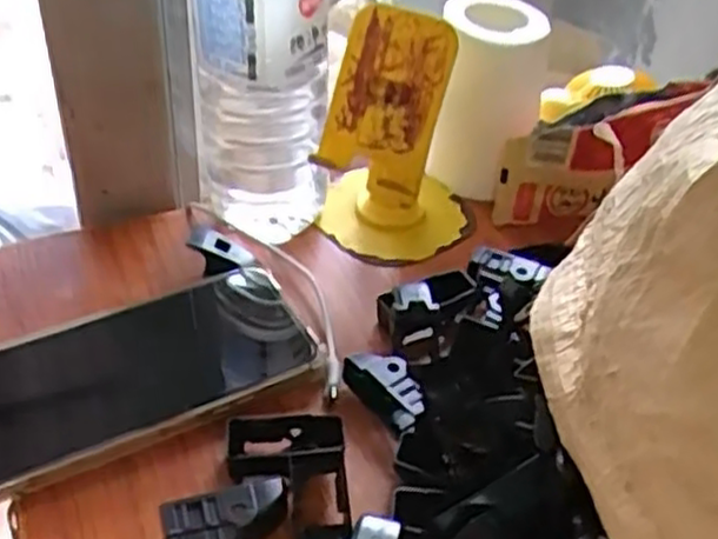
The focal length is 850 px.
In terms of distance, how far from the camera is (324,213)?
516 mm

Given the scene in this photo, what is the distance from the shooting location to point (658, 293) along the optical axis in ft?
0.749

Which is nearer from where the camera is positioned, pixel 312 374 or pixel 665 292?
pixel 665 292

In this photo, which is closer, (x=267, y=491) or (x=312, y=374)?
(x=267, y=491)

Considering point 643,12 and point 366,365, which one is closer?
point 366,365

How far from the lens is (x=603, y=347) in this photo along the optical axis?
0.822ft

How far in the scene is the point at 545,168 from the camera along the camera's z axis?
49.9cm

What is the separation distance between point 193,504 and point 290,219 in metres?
0.210

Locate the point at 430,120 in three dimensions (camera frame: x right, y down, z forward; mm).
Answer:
(38, -79, 452)

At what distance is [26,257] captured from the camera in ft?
1.534

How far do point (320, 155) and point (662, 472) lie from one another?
0.930ft

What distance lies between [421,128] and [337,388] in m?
0.147

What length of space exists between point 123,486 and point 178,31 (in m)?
0.268

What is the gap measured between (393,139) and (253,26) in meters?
0.096

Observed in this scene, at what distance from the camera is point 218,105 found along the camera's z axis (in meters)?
0.471

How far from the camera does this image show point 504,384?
370mm

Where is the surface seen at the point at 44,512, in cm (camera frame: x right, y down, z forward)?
(-12.9, 10.0, 35.0)

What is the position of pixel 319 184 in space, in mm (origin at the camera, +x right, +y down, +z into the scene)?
(-23, -50, 496)

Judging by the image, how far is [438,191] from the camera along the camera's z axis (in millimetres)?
534

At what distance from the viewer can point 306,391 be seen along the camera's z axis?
0.402 meters

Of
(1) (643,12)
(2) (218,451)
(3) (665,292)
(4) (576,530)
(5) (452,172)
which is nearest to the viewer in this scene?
(3) (665,292)

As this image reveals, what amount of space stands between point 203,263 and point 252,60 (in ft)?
0.375

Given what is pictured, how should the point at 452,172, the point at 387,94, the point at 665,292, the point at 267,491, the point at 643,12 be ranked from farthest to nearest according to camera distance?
the point at 643,12 > the point at 452,172 > the point at 387,94 > the point at 267,491 > the point at 665,292
